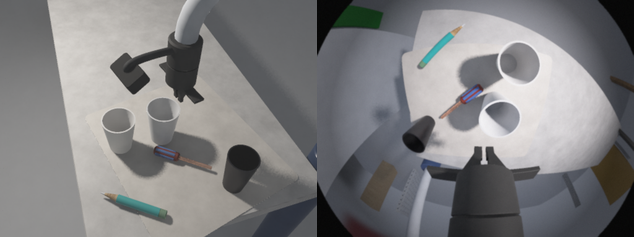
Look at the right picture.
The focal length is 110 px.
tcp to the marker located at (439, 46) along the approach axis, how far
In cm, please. 13.9 centimeters in the pointing direction.
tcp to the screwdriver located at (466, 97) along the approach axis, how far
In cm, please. 13.0 centimeters in the pointing direction.
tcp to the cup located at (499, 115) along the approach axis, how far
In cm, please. 12.0 centimeters in the pointing direction.
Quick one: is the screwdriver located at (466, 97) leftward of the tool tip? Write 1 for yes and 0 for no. 1
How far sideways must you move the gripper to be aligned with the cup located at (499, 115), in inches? 1.7 inches right, more or less.
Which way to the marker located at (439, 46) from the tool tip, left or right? Pretty sure it's left.
